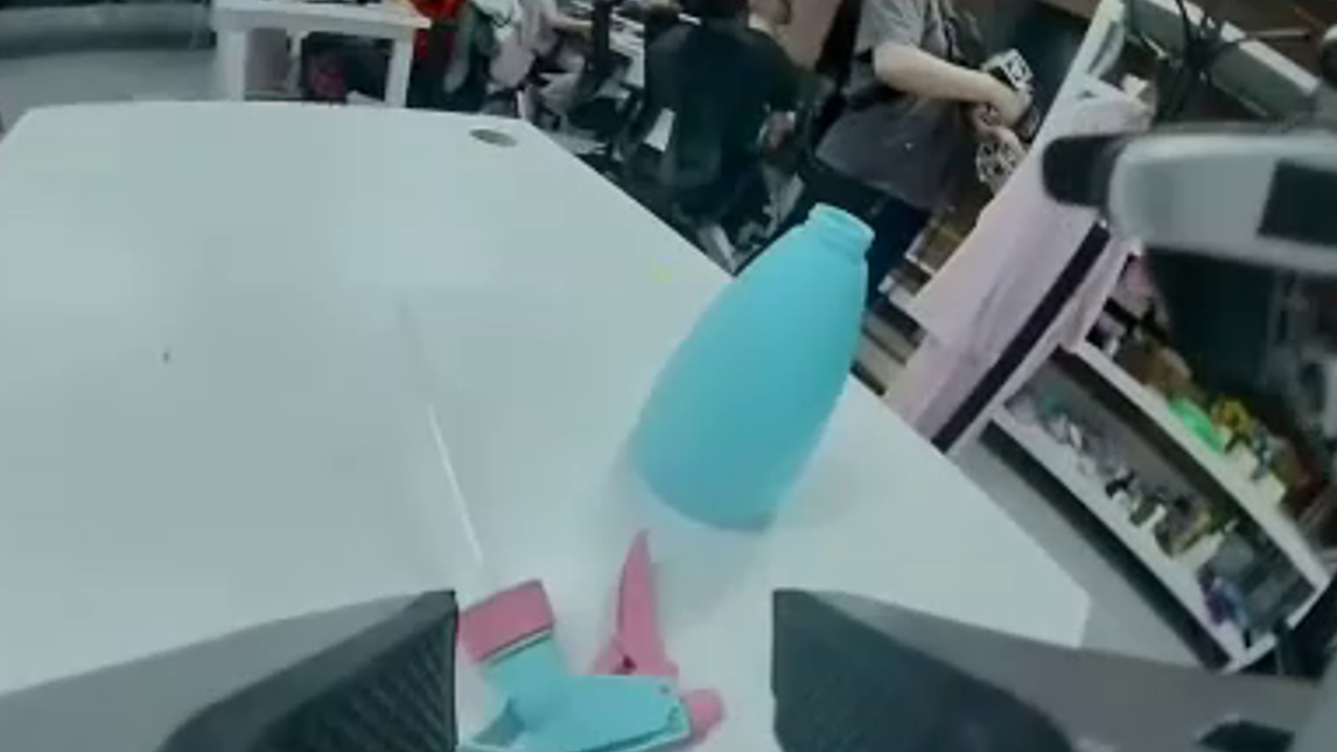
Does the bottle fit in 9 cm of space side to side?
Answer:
Yep
